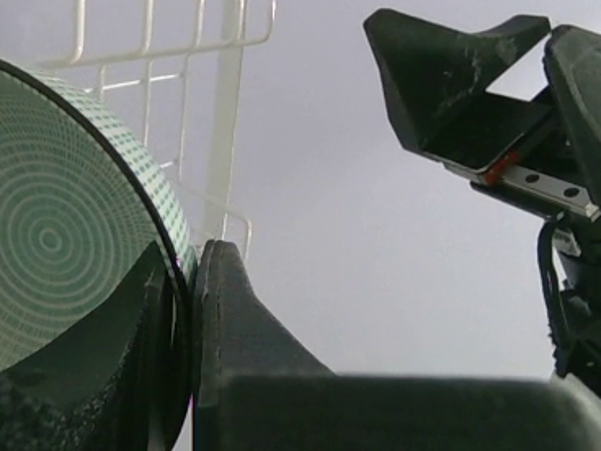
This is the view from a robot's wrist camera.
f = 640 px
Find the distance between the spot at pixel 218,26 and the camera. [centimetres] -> Looks like 62.1cm.
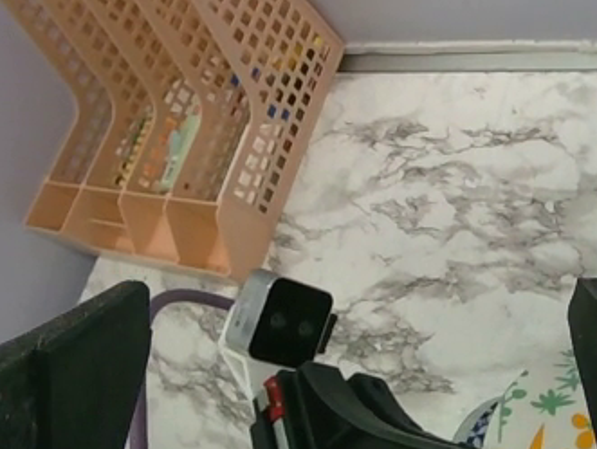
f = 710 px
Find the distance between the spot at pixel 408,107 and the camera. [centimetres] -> Looks like 76.7cm.
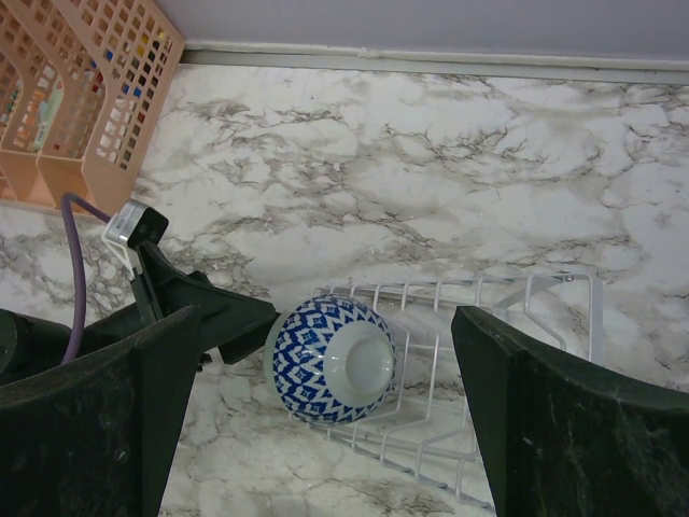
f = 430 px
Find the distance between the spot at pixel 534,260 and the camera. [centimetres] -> Looks like 45.9cm.
